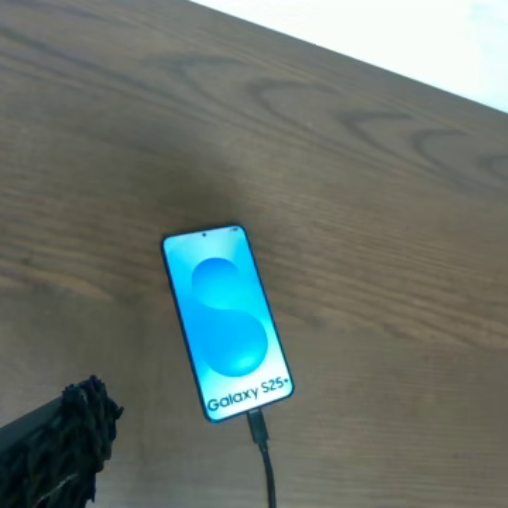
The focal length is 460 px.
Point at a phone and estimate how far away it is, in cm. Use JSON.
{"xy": [236, 353], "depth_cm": 36.8}
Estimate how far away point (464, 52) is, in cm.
56.4
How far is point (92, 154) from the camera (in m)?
0.394
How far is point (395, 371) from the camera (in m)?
0.430
